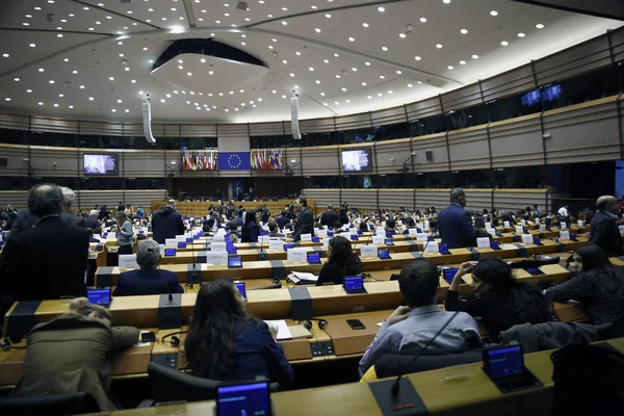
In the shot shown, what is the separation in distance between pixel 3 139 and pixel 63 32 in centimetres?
1285

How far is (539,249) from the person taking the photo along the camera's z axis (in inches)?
254

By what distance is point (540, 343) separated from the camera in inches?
86.9

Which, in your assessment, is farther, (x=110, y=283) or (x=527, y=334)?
(x=110, y=283)

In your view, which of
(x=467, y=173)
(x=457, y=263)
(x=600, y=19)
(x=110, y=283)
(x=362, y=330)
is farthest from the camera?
(x=467, y=173)

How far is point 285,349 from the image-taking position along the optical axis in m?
2.66

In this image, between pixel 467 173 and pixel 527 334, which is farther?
pixel 467 173

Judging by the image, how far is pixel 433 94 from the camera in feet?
68.9

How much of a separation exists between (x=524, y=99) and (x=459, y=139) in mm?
3602

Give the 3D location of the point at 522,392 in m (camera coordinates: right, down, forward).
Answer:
(0.89, 0.78, 1.62)

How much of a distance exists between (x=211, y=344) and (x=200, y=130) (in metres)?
27.2

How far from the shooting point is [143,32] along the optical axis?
15586 millimetres

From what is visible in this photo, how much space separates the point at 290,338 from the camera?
9.07 ft

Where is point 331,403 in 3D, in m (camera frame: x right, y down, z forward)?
(0.08, 0.78, 1.54)

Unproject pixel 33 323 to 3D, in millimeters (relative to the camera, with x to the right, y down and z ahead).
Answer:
(-1998, 833, 2750)

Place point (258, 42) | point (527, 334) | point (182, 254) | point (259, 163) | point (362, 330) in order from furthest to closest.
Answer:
1. point (259, 163)
2. point (258, 42)
3. point (182, 254)
4. point (362, 330)
5. point (527, 334)

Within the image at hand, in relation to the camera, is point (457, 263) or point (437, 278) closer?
point (437, 278)

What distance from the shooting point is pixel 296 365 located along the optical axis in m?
2.92

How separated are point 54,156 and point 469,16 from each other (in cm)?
2451

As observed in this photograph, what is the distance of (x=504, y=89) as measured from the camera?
16531 mm

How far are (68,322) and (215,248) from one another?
13.7 ft

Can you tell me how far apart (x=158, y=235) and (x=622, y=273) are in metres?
7.34

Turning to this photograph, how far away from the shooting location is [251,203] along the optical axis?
24.8 meters
